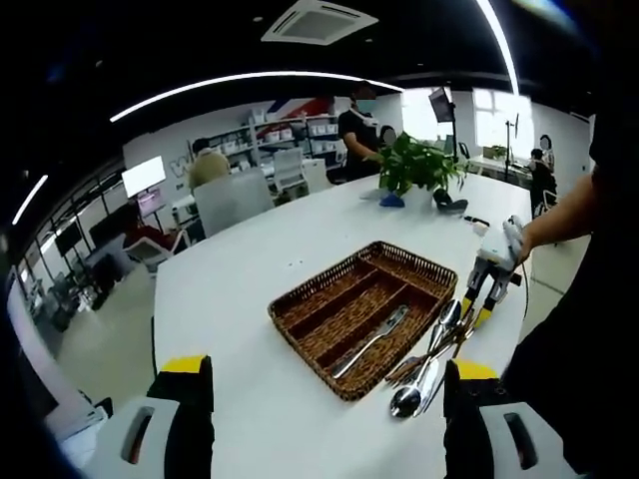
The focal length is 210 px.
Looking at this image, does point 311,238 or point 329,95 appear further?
point 329,95

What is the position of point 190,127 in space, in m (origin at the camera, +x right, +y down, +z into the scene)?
(-3.349, -3.142, 3.414)

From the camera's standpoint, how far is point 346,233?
759 mm

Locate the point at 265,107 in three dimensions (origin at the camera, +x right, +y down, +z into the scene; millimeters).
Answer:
(-1714, -3924, 4193)

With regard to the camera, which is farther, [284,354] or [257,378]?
[284,354]

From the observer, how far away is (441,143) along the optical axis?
4.272 meters

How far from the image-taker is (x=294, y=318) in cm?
44.1

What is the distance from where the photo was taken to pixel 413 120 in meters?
4.572

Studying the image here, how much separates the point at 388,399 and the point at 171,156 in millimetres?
5659

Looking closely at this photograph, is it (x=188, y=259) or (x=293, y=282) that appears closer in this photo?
(x=293, y=282)

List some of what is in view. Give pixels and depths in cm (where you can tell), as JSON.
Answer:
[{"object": "potted plant", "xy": [418, 168], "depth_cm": 68.6}, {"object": "single knife", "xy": [371, 342], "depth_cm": 36.4}, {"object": "white tabletop", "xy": [229, 288], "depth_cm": 56.6}, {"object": "wicker cutlery tray", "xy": [362, 313]}]

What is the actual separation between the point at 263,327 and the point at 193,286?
0.362 metres

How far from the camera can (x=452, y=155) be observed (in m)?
1.749

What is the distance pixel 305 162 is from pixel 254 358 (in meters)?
3.276

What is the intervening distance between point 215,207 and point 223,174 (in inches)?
46.25

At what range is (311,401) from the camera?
0.936 ft

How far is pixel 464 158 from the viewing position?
8.412 ft

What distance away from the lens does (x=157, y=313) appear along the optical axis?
0.496 m
